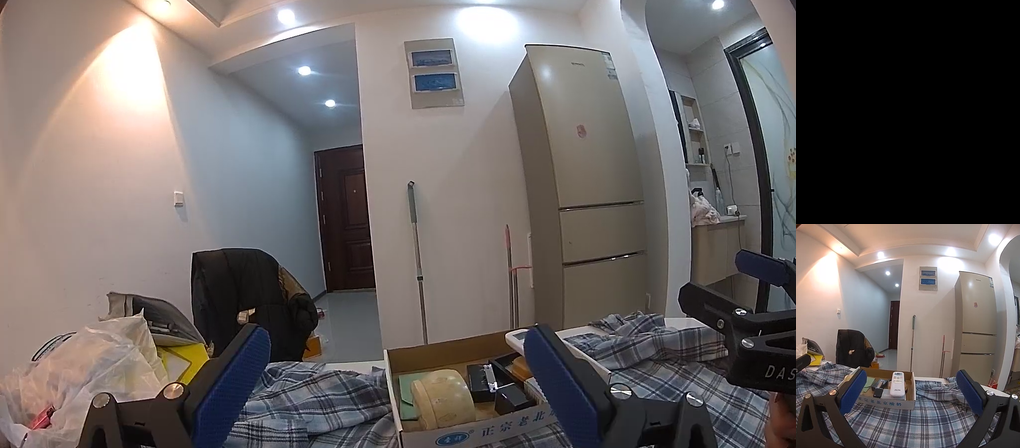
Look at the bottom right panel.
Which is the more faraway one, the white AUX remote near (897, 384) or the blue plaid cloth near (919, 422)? The white AUX remote.
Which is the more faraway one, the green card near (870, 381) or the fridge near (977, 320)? The fridge.
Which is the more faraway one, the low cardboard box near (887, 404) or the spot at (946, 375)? The spot at (946, 375).
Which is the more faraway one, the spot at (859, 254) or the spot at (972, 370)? The spot at (859, 254).
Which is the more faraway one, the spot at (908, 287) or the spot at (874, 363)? The spot at (874, 363).
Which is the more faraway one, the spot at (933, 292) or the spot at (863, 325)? The spot at (863, 325).
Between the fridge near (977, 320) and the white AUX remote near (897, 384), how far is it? 1.21 m.
